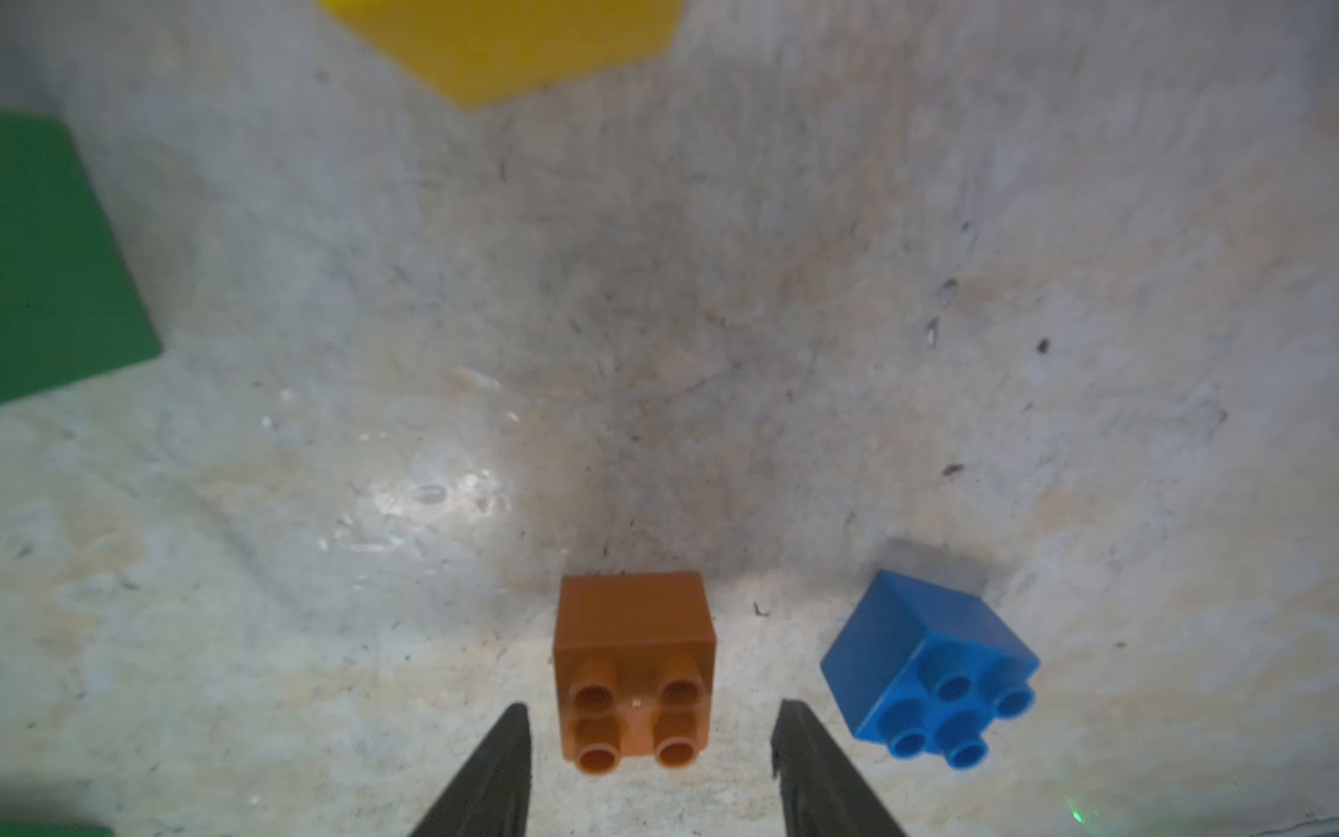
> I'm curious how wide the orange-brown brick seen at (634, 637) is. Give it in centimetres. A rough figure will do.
~3cm
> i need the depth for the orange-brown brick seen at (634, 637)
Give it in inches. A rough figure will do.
~4in
